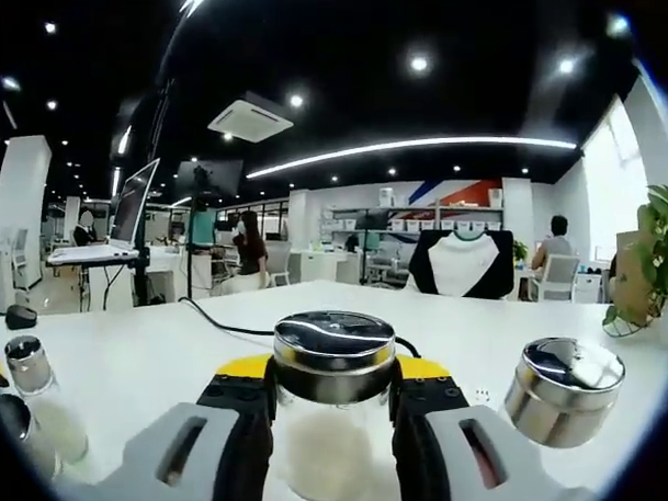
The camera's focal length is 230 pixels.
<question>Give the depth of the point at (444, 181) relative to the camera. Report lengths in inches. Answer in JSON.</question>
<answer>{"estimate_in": 174.8}</answer>
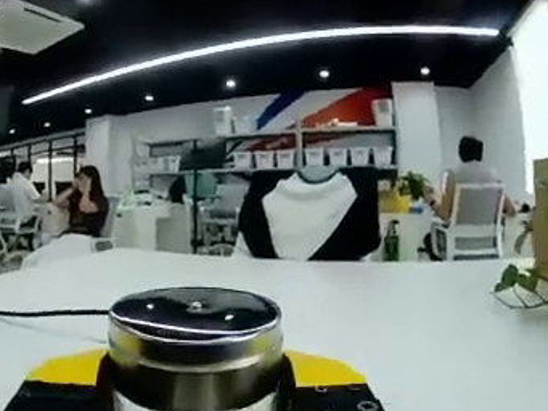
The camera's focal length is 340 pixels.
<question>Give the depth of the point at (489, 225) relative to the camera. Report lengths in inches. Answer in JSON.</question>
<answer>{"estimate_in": 77.8}</answer>
